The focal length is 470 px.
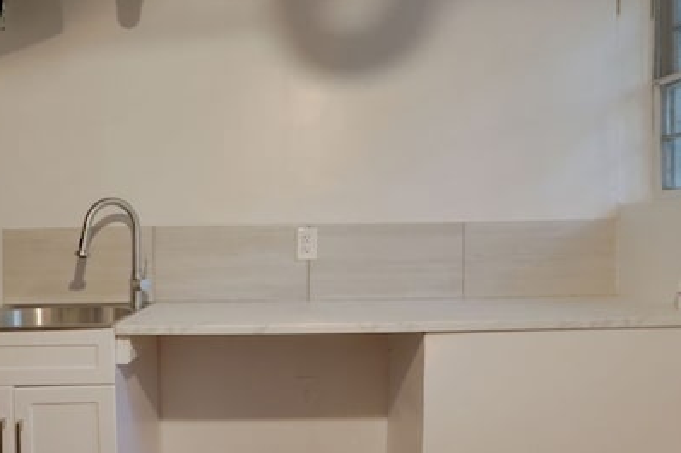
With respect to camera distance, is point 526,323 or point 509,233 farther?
point 509,233

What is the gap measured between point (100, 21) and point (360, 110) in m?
1.09

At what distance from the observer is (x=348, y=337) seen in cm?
187

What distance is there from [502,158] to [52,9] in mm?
1879

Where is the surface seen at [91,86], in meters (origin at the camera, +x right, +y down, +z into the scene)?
(-0.99, -0.56, 1.73)

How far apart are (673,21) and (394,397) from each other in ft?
5.86

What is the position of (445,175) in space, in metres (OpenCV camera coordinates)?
(0.40, -0.20, 1.91)

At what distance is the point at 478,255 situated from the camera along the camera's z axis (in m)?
1.91

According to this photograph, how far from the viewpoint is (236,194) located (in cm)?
181

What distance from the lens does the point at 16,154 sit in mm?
1688

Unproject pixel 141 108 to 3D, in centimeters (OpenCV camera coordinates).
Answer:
(-79, -47, 175)

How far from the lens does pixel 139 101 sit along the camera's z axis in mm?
1749

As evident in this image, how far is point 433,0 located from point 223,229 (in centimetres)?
123

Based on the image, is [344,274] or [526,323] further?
[344,274]

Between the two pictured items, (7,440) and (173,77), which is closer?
(7,440)

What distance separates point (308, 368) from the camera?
6.05 feet

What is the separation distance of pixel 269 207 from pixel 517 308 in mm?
950

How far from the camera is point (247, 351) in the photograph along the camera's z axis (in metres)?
1.81

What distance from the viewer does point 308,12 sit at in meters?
1.83

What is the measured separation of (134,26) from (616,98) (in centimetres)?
193

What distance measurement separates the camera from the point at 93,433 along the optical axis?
1.28 metres
